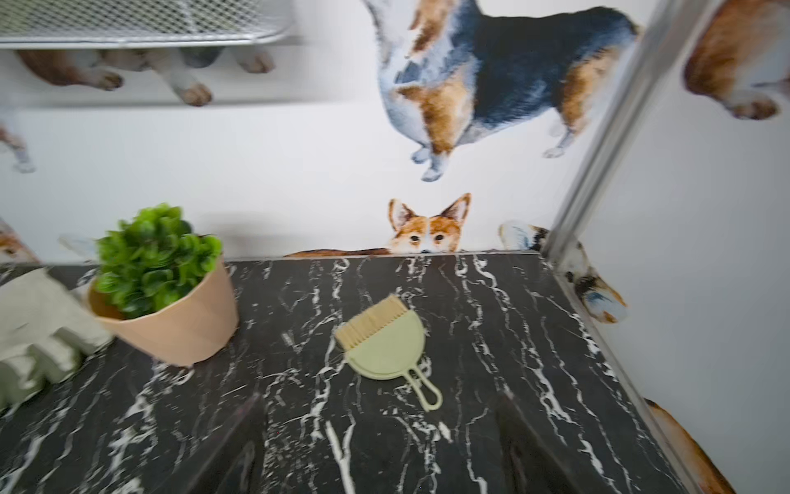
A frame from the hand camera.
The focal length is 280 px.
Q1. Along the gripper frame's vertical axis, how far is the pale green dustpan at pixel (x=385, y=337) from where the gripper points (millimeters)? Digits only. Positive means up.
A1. -190

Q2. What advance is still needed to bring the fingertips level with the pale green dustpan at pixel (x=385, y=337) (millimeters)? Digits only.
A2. 236

